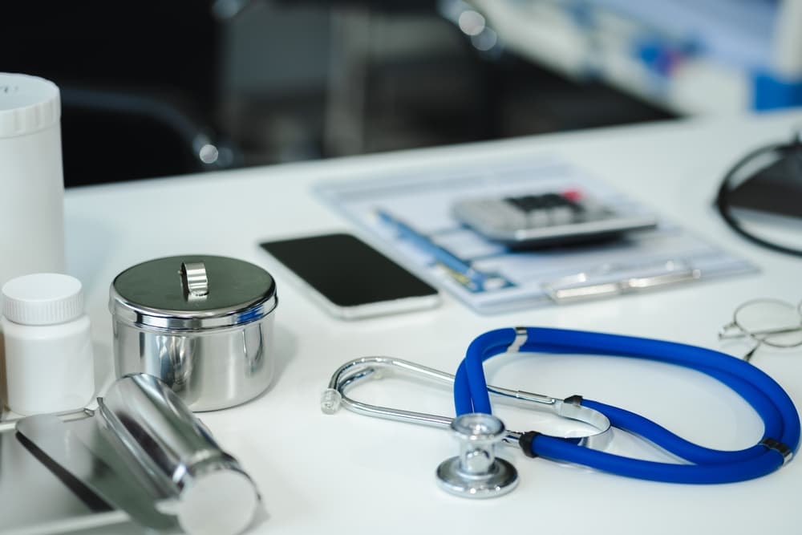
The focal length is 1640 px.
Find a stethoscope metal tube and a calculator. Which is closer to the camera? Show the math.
Stethoscope metal tube: at (424, 419), depth ~ 97.4 cm
Calculator: at (548, 218), depth ~ 121.7 cm
Comparison: 97.4 < 121.7
Answer: stethoscope metal tube
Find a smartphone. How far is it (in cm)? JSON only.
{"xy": [350, 277], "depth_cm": 115.4}
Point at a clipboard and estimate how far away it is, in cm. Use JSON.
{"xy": [517, 272], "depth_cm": 118.3}
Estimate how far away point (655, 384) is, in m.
1.041
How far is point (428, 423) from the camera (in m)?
0.974
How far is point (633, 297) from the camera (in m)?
1.166
